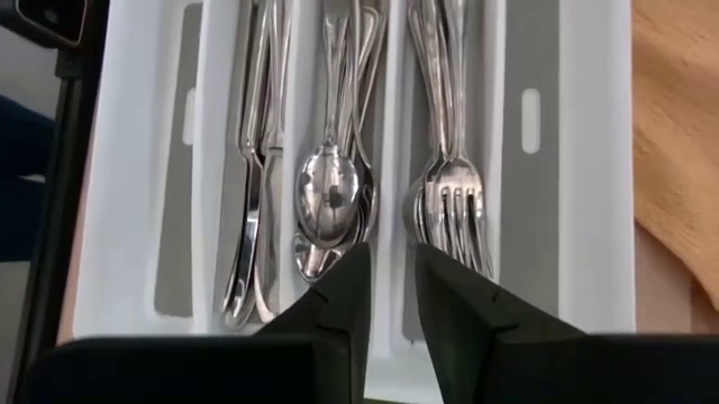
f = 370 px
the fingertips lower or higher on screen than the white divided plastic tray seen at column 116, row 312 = higher
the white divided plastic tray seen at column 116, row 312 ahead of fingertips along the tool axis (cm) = 10
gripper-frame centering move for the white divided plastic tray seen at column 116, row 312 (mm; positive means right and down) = -168, 95
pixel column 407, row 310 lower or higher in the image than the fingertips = lower
